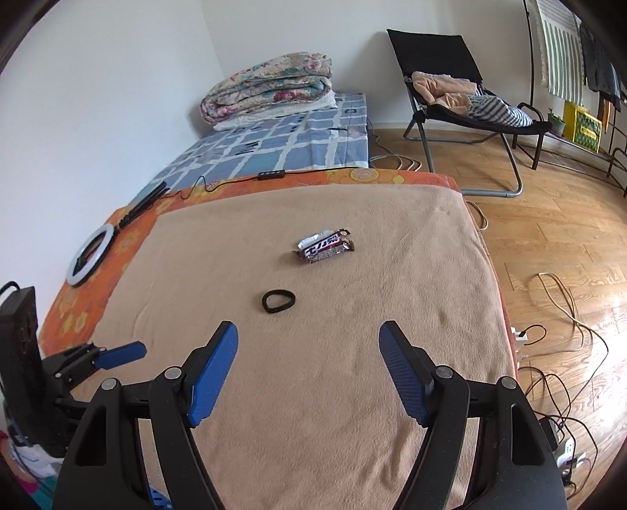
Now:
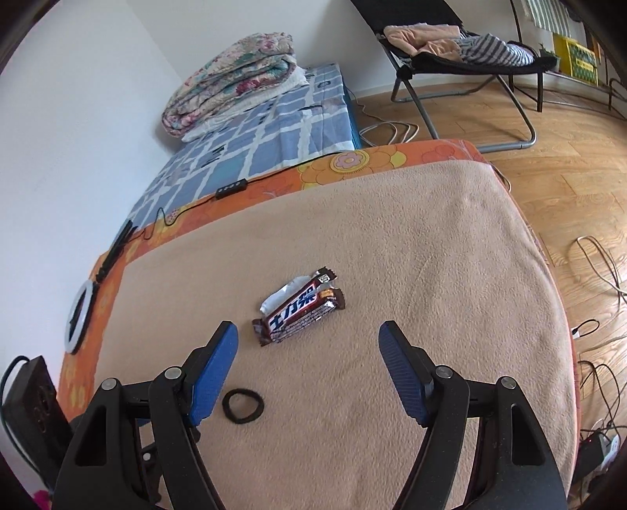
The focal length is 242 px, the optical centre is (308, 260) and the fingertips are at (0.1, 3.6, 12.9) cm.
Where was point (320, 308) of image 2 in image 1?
[340, 246]
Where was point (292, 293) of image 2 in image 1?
[322, 237]
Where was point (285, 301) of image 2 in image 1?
[317, 241]
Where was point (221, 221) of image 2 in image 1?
[261, 194]
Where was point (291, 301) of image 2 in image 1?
[322, 241]
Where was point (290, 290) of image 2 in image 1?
[320, 236]
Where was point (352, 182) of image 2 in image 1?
[365, 186]
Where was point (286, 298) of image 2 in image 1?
[318, 240]
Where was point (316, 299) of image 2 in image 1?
[338, 241]
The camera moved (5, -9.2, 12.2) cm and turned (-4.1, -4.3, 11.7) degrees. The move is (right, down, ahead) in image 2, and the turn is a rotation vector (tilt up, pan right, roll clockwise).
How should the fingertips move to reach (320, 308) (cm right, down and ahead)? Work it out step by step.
In image 1: (340, 246)
Lens distortion: small
Corrected for the turn = (340, 246) rotated by (4.1, 4.3, -11.7) degrees = (354, 220)
Disparity in y = 220 - 308 = -88 px
Pixels from centre = 220 - 260 = -40 px
Depth = (focal length * move down - pixels from centre * move ahead) / disparity = (242 * (-9.2) - (-40) * 12.2) / (-88) = (-2226.4 - (-488)) / (-88) = -1738.4 / (-88) = 19.8 cm
Right of the camera = (x - centre x) * depth / focal length = (320 - 308) * 19.8 / 242 = 1.0 cm
Down from the camera = (y - centre y) * depth / focal length = (308 - 260) * 19.8 / 242 = 3.9 cm
Offset = (right, down, depth) - fingertips = (1.0, 3.9, 19.8) - (0.1, 3.6, 12.9) = (0.9, 0.3, 6.9) cm
Is that point where the fingertips would close? no
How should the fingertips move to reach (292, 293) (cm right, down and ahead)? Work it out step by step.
In image 1: (322, 237)
Lens distortion: small
Corrected for the turn = (322, 237) rotated by (4.1, 4.3, -11.7) degrees = (334, 215)
Disparity in y = 215 - 293 = -78 px
Pixels from centre = 215 - 260 = -45 px
Depth = (focal length * move down - pixels from centre * move ahead) / disparity = (242 * (-9.2) - (-45) * 12.2) / (-78) = (-2226.4 - (-549)) / (-78) = -1677.4 / (-78) = 21.5 cm
Right of the camera = (x - centre x) * depth / focal length = (292 - 308) * 21.5 / 242 = -1.4 cm
Down from the camera = (y - centre y) * depth / focal length = (293 - 260) * 21.5 / 242 = 2.9 cm
Offset = (right, down, depth) - fingertips = (-1.4, 2.9, 21.5) - (0.1, 3.6, 12.9) = (-1.5, -0.7, 8.6) cm
Is that point where the fingertips would close? no
